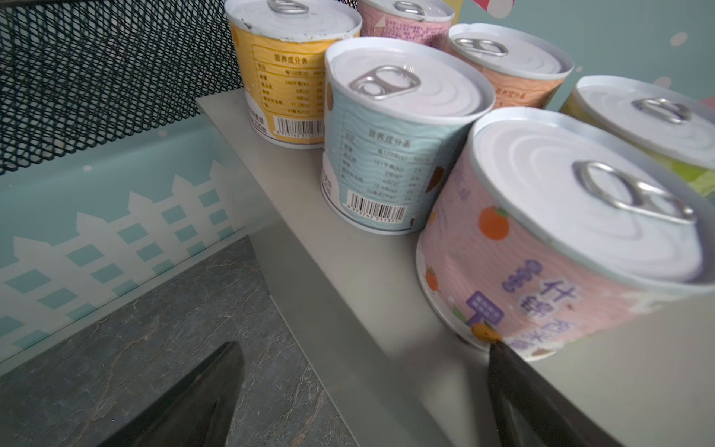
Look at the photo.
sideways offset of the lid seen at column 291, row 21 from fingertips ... 3.7 cm left
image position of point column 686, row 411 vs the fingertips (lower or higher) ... lower
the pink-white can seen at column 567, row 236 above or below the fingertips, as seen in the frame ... above
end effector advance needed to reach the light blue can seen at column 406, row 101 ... 4.2 cm
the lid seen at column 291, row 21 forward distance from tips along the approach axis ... 10.8 cm
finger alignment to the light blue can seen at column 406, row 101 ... 1.8 cm right / 8.1 cm up
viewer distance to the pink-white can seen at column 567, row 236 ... 6.2 cm
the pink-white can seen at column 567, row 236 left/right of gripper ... right
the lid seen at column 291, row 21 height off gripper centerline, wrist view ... 11.6 cm up
